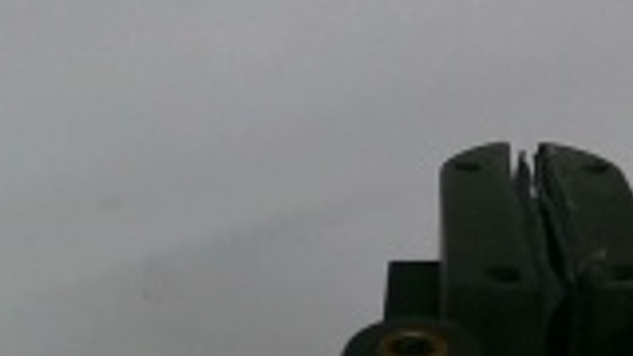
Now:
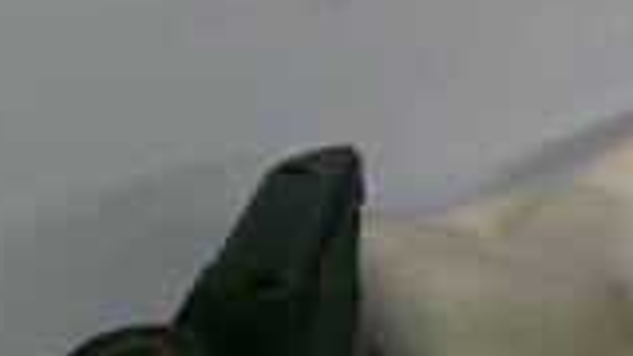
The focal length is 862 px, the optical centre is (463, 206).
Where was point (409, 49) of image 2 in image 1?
[248, 321]
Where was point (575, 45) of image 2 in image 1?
hidden
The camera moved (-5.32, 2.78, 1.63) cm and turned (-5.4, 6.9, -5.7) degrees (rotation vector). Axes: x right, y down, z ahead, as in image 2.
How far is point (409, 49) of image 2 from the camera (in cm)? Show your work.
In image 1: (248, 321)
Lens distortion: small
Corrected for the turn = (248, 321) rotated by (5.4, -6.9, 5.7) degrees = (129, 214)
Disparity in x = 129 − 409 = -280 px
Pixels from centre = 129 − 463 = -334 px
Depth = (focal length × move right − pixels from centre × move ahead) ÷ disparity = (862 × (-5.32) − (-334) × 1.63) ÷ (-280) = (-4585.84 − (-544.42)) ÷ (-280) = -4041.42 ÷ (-280) = 14.4 cm
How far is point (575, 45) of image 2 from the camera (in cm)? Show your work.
In image 1: hidden, so can't triangulate
Depth by eye ≈ 15.7 cm
